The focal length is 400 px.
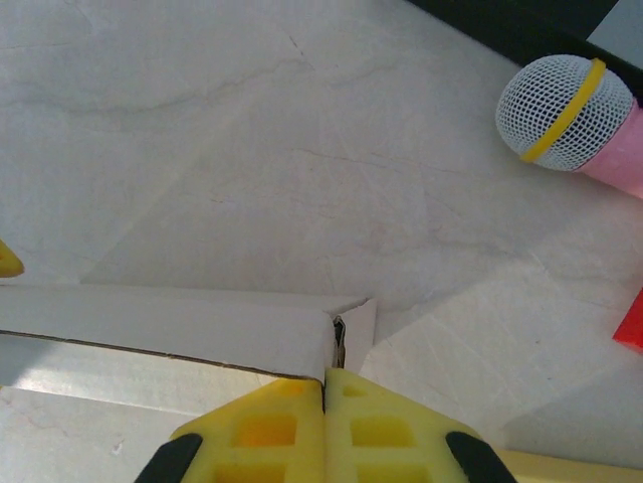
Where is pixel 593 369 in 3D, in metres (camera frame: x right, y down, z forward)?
(0.140, 0.064, 0.198)

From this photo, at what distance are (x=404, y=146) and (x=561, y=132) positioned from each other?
8.2cm

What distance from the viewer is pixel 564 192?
8.32 inches

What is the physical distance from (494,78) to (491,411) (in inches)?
7.26

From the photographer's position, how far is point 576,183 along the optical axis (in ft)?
0.69

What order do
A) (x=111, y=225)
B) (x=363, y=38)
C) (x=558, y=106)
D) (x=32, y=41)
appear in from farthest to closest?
(x=32, y=41)
(x=111, y=225)
(x=363, y=38)
(x=558, y=106)

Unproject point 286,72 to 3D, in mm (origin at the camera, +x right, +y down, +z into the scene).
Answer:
(-19, -110, 254)

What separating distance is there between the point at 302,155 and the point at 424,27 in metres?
0.11

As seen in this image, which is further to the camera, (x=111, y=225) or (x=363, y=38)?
(x=111, y=225)

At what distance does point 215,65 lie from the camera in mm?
266

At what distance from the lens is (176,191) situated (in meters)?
0.26

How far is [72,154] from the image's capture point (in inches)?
11.08

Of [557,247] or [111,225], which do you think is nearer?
[557,247]

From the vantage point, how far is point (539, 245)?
8.30 inches

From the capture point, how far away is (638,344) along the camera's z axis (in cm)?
18.1

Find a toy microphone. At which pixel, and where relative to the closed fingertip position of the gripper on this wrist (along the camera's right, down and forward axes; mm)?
(558, 112), offset (106, -93, 82)

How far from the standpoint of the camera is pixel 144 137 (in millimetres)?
271

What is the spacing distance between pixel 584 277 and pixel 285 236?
0.16 m
